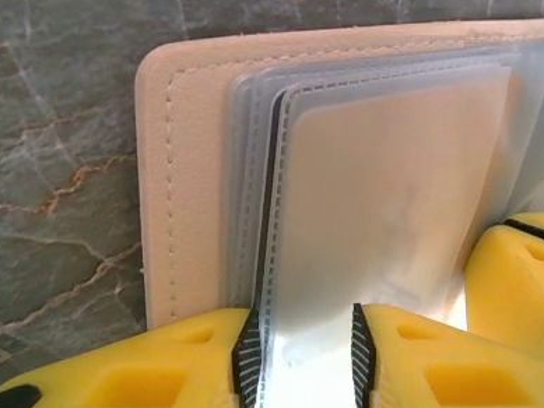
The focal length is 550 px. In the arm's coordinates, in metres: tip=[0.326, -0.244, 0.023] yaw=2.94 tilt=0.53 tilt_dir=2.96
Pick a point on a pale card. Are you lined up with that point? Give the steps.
Pale card: pixel (395, 180)
Going straight down, the gripper lands at: (291, 312)
Offset right in the picture ≈ 0.022 m
Offset up in the picture ≈ 0.020 m
Picture right, in the arm's axes = (cos(yaw), sin(yaw)) = (cos(2.94), sin(2.94)) = (-0.980, 0.200)
Picture up, in the arm's axes = (-sin(yaw), cos(yaw)) = (-0.200, -0.980)
Move = offset right × picture right + offset up × picture up = 0.022 × (-0.980, 0.200) + 0.020 × (-0.200, -0.980) = (-0.026, -0.015) m
New position = tip + move = (0.326, -0.244) + (-0.026, -0.015) = (0.300, -0.259) m
Distance to move = √((-0.026)² + (-0.015)²) = 0.030 m
Lined up (within 0.02 m)? 0.030 ≥ 0.02, so no
